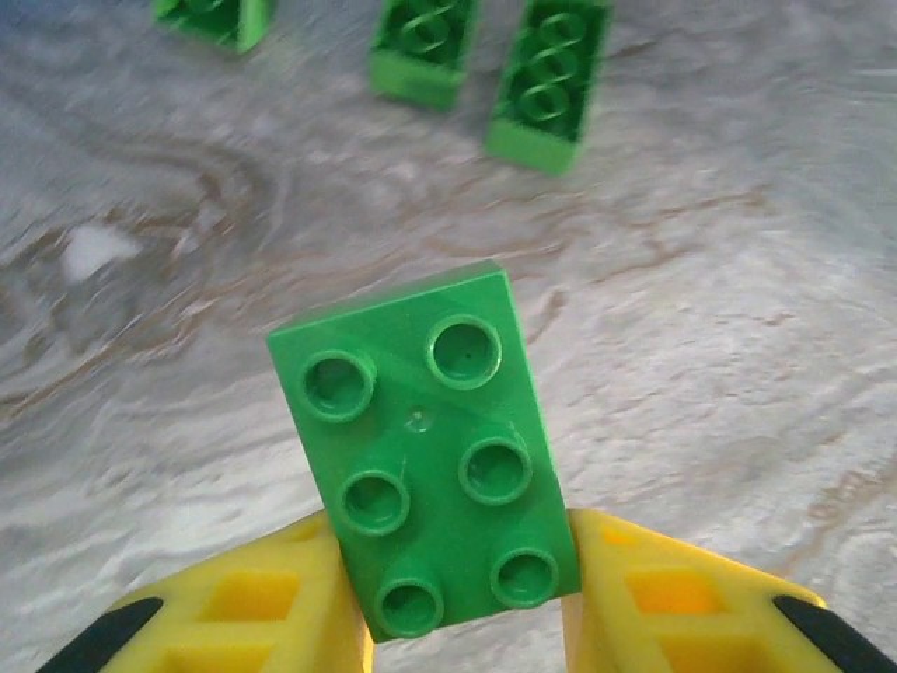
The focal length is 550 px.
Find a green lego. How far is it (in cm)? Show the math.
Position in the image: (407, 382)
Edges: (319, 487), (541, 424)
Size in pixels = √((541 - 319)² + (487 - 424)²) = 231 px
Physical size ≈ 3.0 cm
Distance = focal length × physical size / size in pixels = 550 × 3.0 / 231 = 7.1 cm
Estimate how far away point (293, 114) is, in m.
0.195
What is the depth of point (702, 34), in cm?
23.5
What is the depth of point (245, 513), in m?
0.162
